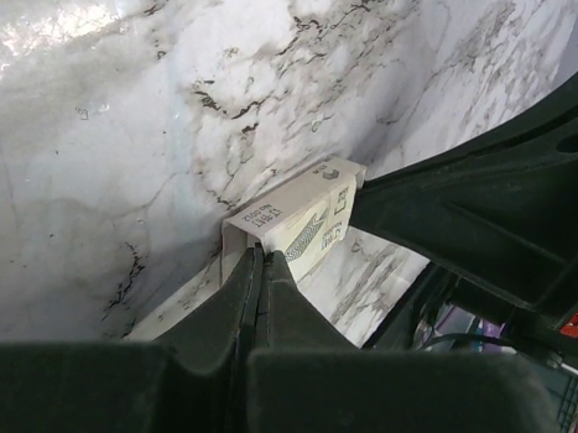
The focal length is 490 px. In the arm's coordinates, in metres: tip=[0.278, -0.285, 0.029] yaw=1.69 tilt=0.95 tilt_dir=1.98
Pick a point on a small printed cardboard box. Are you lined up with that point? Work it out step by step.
Small printed cardboard box: at (300, 218)
Spot straight below the gripper: (231, 242)
Offset right in the image ~ 0.016 m
Offset up in the image ~ 0.006 m
Image right, in the arm's axes = (cos(yaw), sin(yaw)) = (cos(1.69), sin(1.69)) = (-0.119, 0.993)
Image up, in the arm's axes = (-sin(yaw), cos(yaw)) = (-0.993, -0.119)
Move = offset right * image right + offset up * image up = 0.016 * (-0.119, 0.993) + 0.006 * (-0.993, -0.119) = (-0.008, 0.015) m
Goal = tip + move = (0.278, -0.285) + (-0.008, 0.015) = (0.270, -0.270) m
Length of the move = sqrt((-0.008)**2 + 0.015**2) = 0.017 m
Lined up (within 0.02 m)? 0.017 < 0.02, so yes
